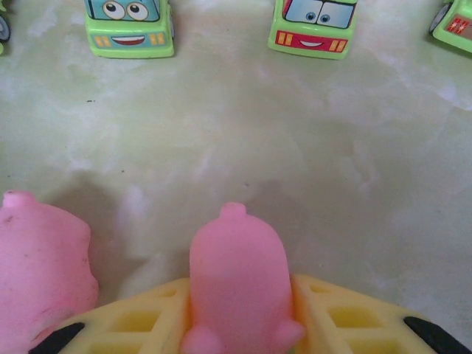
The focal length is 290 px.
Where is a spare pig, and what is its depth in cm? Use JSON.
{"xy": [40, 258], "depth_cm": 7.5}
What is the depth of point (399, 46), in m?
0.11
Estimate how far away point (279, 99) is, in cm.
10.9
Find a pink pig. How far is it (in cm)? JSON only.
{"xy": [236, 251], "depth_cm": 7.2}
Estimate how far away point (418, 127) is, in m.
0.11
